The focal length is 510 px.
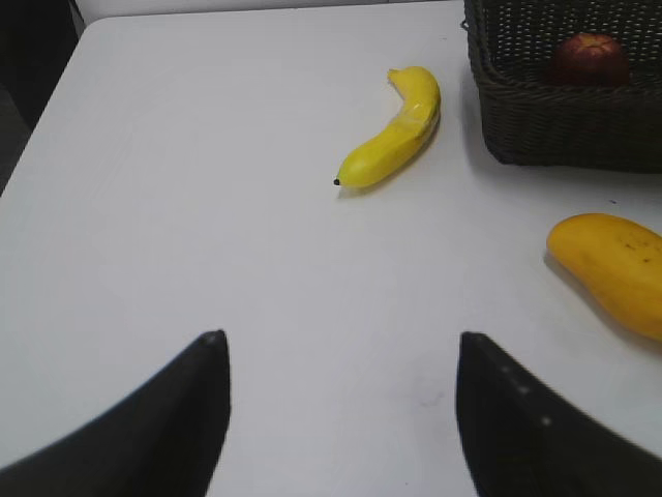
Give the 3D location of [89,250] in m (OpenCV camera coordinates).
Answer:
(-0.199, 0.013, 0.415)

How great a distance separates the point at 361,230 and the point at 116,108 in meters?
0.292

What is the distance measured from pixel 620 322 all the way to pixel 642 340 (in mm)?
18

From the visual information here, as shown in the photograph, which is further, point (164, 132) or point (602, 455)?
point (164, 132)

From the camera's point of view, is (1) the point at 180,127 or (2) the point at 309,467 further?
(1) the point at 180,127

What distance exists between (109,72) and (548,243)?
48.1cm

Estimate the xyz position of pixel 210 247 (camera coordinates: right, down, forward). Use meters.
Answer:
(-0.102, 0.012, 0.417)

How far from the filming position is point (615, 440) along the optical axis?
0.249 ft

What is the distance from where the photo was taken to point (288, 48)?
589 mm

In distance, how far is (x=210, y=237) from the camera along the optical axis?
42.3 centimetres

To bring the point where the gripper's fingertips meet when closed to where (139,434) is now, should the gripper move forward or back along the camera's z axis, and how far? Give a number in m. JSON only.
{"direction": "back", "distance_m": 0.044}

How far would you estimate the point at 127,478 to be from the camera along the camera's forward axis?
0.066 m

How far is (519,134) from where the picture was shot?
414 millimetres

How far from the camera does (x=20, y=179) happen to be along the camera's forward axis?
1.517 feet

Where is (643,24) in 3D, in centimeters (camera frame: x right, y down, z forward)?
(30.3, -20.5, 50.0)

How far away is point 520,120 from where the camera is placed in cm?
40.0

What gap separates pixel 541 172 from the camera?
1.502ft

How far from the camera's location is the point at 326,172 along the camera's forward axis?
0.470 m

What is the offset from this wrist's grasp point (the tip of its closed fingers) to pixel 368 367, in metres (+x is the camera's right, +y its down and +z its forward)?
(0.022, 0.061, 0.235)

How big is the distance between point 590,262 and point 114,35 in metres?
0.563

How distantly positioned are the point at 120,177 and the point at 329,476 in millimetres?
316

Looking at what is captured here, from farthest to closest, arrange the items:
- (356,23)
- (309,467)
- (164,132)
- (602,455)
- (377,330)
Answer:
(356,23), (164,132), (377,330), (309,467), (602,455)

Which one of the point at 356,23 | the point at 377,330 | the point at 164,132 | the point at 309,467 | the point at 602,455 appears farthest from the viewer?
the point at 356,23

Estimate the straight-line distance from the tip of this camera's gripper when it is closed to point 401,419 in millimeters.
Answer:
235

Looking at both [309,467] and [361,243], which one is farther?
[361,243]

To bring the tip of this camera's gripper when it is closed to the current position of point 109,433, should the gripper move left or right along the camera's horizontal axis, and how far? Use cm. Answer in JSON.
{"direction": "left", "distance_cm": 3.6}

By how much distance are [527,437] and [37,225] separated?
1.473ft
